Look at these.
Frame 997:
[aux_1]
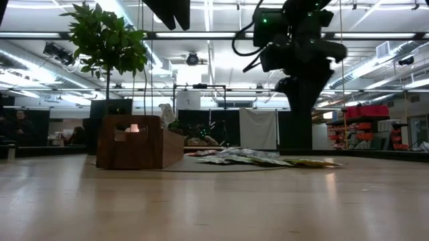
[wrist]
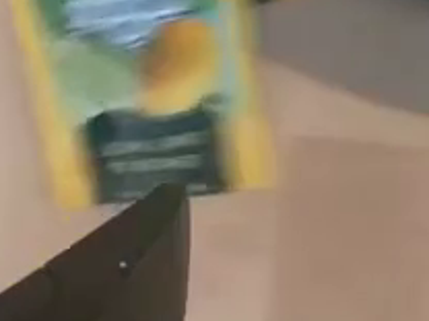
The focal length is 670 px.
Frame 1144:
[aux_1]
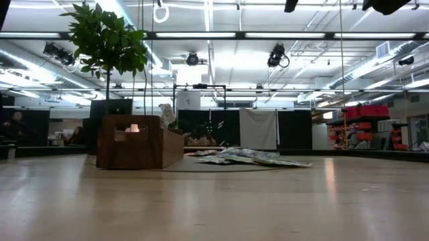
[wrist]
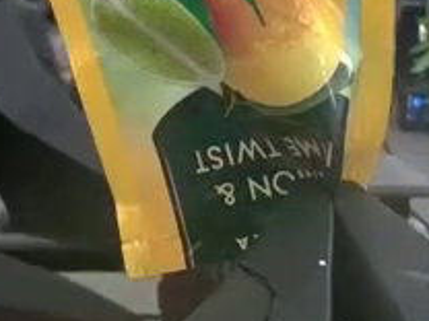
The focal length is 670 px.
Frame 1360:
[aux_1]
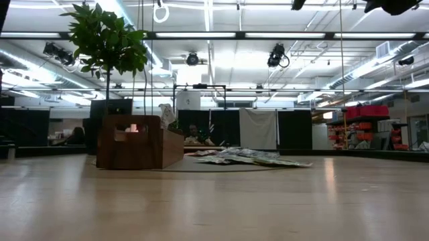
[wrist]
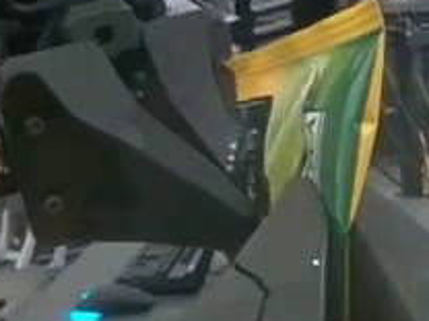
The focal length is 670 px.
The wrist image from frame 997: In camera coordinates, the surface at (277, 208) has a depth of 8.0 in.
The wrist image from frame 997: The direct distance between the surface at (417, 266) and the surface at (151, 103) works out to 3.6 in.
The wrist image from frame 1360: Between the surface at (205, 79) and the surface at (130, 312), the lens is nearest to the surface at (205, 79).
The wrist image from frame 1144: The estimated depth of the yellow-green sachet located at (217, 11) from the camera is 4.4 in.
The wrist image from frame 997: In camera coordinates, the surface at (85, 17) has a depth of 7.3 in.
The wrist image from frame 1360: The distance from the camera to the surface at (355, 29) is 4.2 in.
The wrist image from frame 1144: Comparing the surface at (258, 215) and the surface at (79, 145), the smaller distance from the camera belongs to the surface at (258, 215).
